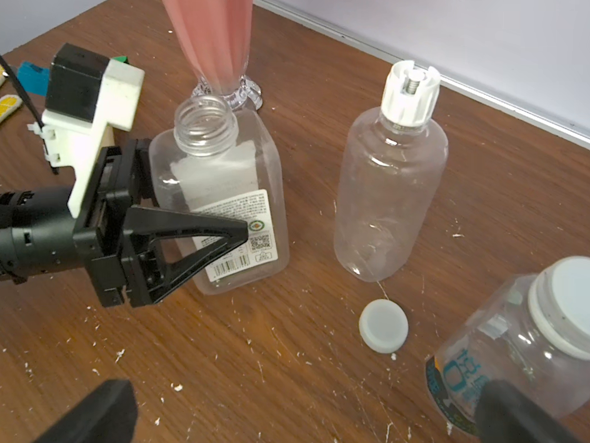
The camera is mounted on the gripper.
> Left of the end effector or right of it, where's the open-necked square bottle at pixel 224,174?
left
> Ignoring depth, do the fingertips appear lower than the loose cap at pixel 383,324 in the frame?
Yes.
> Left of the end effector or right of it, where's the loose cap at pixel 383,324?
right
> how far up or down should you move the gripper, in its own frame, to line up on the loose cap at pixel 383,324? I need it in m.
The up/down offset of the loose cap at pixel 383,324 from the tool axis, in the gripper's frame, is 0.157 meters down.
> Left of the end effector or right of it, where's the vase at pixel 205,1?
left
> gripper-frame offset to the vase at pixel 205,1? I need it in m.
Using the gripper's own axes, the move from the fingertips to the vase at pixel 205,1 is 0.082 meters to the left, 0.077 meters up and 0.322 meters forward.
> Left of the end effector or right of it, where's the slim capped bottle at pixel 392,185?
right
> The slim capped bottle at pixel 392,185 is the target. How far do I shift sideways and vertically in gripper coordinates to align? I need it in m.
Move the gripper 0.070 meters to the right and 0.028 meters down.
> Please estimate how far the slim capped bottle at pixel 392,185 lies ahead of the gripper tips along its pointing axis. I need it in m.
Roughly 0.174 meters ahead of the tips.
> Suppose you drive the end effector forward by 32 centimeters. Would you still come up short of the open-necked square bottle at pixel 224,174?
no
